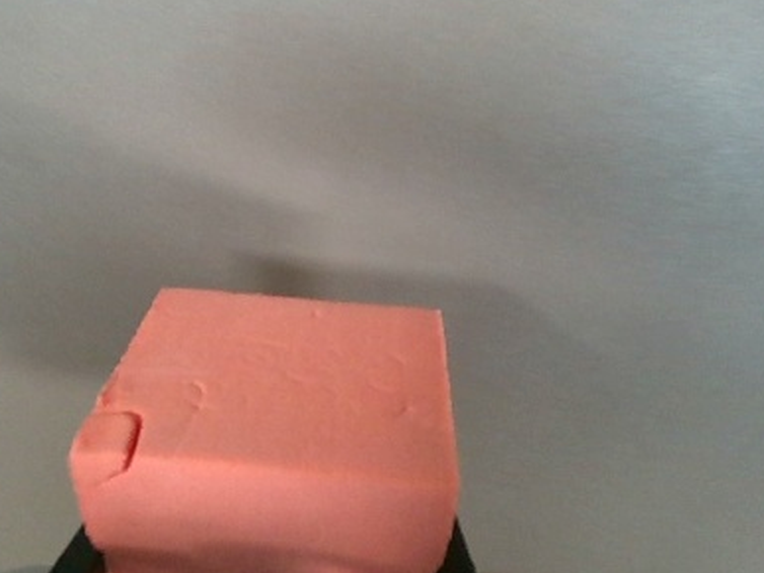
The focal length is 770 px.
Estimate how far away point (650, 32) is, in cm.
19.8
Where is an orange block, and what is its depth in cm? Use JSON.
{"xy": [263, 455], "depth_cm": 11.8}
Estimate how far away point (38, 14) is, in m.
0.198
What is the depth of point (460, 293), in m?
0.225
